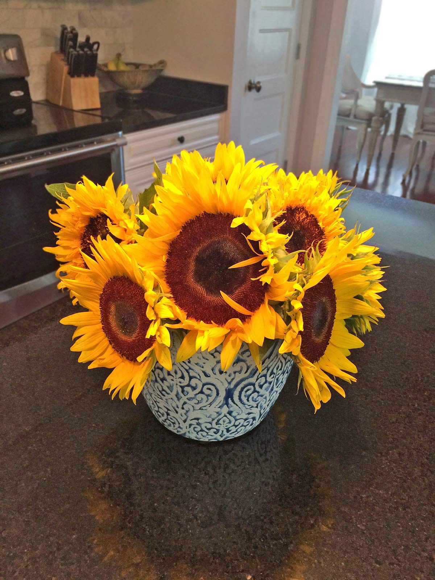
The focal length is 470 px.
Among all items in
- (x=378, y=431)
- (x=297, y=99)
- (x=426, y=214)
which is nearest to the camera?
(x=378, y=431)

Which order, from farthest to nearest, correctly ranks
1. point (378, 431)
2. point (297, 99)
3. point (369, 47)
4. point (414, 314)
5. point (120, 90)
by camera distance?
point (369, 47)
point (297, 99)
point (120, 90)
point (414, 314)
point (378, 431)

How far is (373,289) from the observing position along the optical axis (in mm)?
553

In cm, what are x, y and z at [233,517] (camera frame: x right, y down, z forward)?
(2, 26, 53)

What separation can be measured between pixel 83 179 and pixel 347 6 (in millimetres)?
3239

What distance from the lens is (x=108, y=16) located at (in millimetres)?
2631

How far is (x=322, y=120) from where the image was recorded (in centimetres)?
350

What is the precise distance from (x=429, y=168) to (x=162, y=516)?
18.6 ft

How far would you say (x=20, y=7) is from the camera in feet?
7.09

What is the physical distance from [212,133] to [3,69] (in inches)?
43.6

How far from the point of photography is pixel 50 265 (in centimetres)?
184

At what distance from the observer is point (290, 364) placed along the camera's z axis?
0.58m

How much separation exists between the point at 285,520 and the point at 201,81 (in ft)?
8.65

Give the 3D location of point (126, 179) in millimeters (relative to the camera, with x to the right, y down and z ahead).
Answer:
(-440, -535, 2287)

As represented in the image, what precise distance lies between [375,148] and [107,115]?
4286mm

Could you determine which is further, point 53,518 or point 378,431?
point 378,431

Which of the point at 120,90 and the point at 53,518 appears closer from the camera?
the point at 53,518

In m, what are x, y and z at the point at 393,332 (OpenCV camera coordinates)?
(0.33, 0.08, 0.89)

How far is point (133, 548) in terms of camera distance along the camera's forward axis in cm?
50

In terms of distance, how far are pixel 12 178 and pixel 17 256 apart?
28 cm

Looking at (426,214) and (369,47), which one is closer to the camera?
(426,214)

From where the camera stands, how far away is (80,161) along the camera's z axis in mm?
1938

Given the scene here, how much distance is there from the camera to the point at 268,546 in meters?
0.50
